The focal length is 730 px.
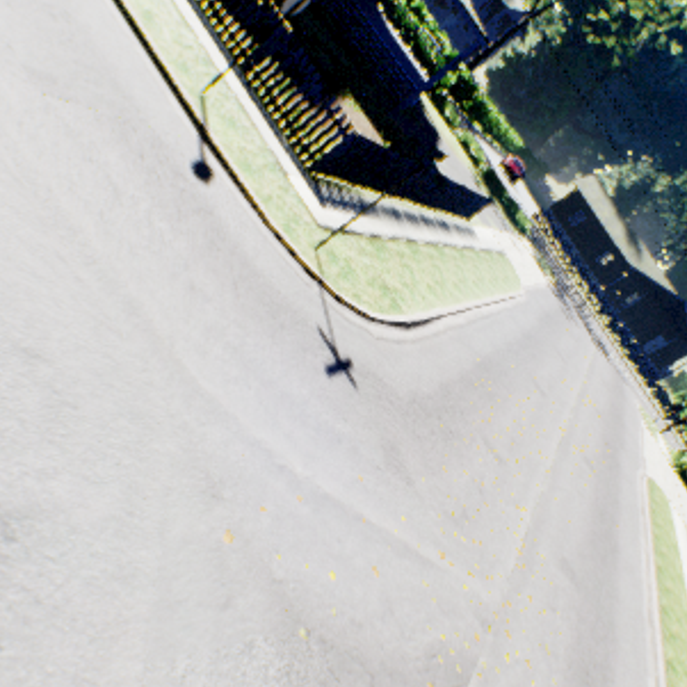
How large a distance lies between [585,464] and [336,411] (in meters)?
13.4

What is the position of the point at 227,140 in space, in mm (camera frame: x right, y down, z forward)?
(-1759, -3162, 11780)

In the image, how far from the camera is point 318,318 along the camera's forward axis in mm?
10799

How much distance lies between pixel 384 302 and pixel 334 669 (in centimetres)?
801

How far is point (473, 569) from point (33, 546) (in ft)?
22.1

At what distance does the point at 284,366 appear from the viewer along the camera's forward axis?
9066mm

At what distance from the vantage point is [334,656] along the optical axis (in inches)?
259

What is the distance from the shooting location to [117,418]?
619cm

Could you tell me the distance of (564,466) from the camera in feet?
59.9

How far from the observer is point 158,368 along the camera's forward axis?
7.03 meters

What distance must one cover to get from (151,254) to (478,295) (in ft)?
47.5

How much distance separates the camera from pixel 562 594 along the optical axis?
12490 mm

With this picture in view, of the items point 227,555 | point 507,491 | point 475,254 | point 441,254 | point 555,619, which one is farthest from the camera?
point 475,254

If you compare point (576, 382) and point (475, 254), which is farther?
point (576, 382)

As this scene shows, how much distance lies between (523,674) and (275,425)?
4899 millimetres

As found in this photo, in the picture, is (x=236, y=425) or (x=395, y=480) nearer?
(x=236, y=425)

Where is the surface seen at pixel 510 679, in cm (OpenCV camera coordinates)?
(215, 429, 904)

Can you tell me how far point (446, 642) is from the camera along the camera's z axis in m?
8.29

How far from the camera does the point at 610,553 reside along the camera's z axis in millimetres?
16975

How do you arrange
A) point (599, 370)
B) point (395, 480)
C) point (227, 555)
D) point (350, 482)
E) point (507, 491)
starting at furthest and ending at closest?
point (599, 370) > point (507, 491) > point (395, 480) > point (350, 482) > point (227, 555)

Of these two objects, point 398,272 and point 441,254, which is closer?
point 398,272

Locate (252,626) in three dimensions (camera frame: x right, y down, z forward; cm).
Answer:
(-72, 231, 598)

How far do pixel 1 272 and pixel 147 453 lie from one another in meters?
1.83
